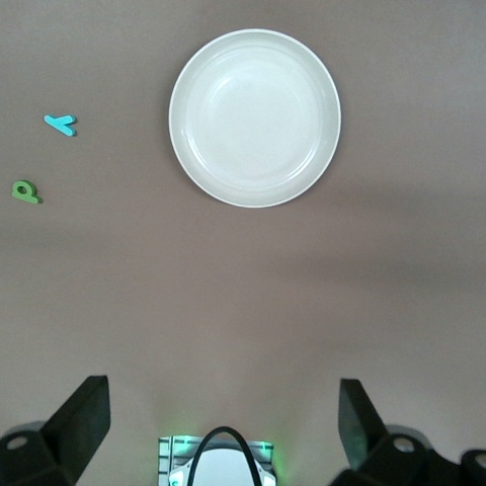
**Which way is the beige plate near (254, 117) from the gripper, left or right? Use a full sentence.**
To grasp the beige plate near (254, 117), the jaws have to slide right.

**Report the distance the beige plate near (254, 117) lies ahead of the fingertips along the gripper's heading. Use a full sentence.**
The remaining forward travel before the fingers are even with the beige plate near (254, 117) is 32.5 centimeters.

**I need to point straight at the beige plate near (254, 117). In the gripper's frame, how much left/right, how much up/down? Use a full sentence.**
To center the beige plate near (254, 117) on the tool axis, the gripper moves 1.5 centimeters right and 17.4 centimeters up.

